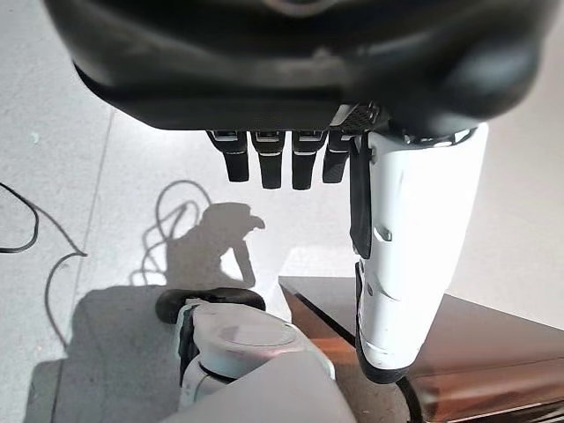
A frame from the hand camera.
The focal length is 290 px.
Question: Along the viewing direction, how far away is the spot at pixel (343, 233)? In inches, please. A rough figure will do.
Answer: Somewhere near 23 inches.

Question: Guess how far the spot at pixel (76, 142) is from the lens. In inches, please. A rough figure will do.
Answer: Roughly 19 inches.

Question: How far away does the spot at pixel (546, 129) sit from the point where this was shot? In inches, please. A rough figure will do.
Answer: Its depth is about 32 inches.

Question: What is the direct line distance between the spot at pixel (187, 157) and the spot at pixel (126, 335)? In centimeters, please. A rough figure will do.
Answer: It's about 32 centimeters.

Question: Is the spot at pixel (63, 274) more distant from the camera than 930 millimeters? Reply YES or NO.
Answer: NO

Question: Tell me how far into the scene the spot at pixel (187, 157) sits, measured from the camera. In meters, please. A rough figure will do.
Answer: The camera is 0.53 meters from the spot at pixel (187, 157).

